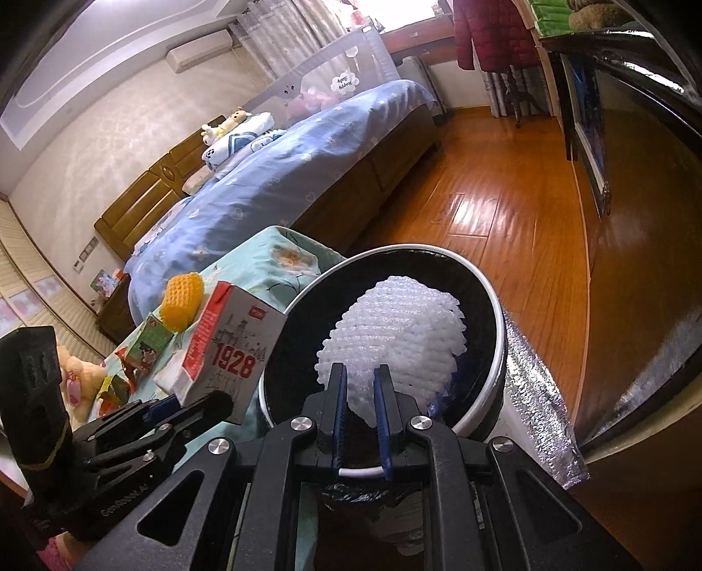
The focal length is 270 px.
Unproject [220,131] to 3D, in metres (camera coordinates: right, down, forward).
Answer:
(-0.935, -1.181, 1.440)

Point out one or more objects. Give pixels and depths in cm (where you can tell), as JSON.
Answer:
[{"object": "bin", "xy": [483, 281], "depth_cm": 17.6}, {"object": "white foam net sleeve", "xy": [395, 338]}]

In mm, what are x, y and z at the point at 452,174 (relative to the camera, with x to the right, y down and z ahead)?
(486, -642, 1198)

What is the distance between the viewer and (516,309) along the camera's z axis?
2.077ft

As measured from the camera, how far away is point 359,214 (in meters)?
1.041

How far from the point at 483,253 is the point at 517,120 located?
1.379 m

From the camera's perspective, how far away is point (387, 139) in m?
1.083

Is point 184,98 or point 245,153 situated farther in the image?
point 184,98

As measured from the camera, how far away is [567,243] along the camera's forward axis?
25.97 inches

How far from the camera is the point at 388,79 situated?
1.264m

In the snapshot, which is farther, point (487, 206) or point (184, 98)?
point (184, 98)

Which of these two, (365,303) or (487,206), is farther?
(487,206)

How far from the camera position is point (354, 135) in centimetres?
90.9

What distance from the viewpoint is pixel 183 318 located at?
30.8 centimetres

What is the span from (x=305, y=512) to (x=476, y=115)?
8.225 feet

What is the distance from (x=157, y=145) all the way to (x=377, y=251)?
2.824 metres

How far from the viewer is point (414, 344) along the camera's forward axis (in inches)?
4.63

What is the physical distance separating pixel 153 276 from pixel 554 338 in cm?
102.2
